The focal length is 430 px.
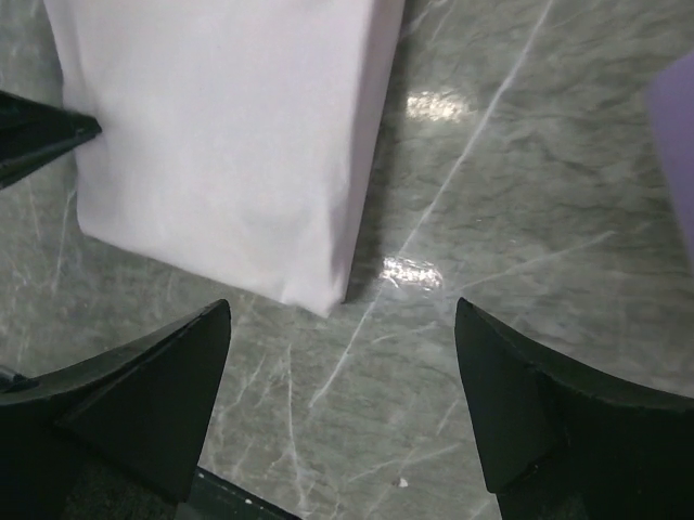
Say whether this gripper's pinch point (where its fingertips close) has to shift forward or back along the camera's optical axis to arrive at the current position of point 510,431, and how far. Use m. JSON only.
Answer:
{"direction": "back", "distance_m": 0.055}

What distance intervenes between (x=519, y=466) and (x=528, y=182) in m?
0.17

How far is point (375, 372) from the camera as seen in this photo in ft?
0.92

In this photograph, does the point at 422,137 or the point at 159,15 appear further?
the point at 159,15

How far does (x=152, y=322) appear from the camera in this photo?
0.36 m

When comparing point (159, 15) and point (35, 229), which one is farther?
point (35, 229)

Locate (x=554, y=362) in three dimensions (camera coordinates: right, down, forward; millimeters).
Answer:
(42, 22, 90)

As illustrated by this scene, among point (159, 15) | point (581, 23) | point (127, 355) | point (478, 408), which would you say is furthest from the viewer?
point (159, 15)

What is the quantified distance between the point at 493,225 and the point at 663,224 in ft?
0.25

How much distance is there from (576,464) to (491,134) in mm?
188

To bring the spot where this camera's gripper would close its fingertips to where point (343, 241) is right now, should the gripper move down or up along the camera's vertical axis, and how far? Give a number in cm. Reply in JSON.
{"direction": "up", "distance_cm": 2.8}

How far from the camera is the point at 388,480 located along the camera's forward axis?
0.967 ft

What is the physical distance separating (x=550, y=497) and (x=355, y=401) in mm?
226

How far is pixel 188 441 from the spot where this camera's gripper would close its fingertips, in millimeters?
62

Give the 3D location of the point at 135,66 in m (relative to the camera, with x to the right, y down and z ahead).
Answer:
(-0.144, -0.125, 0.276)

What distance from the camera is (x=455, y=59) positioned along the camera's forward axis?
0.22 meters

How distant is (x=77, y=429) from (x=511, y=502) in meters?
0.09

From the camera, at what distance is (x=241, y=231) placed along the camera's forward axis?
0.888 ft

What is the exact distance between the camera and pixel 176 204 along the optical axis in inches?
11.15

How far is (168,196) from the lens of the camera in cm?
28.5

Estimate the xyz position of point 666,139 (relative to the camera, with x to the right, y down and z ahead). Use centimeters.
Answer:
(11.5, -4.4, 15.5)

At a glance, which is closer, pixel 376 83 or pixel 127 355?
pixel 127 355

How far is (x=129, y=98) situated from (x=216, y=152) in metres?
0.08

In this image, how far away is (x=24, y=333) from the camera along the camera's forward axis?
45.5 centimetres

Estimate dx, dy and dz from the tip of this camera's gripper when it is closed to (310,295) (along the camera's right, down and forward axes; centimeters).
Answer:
(-2.2, 0.4, 10.8)

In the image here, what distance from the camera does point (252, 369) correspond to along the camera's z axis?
1.072 feet

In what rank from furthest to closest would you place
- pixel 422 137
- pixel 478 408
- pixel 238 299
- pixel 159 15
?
pixel 238 299 → pixel 159 15 → pixel 422 137 → pixel 478 408
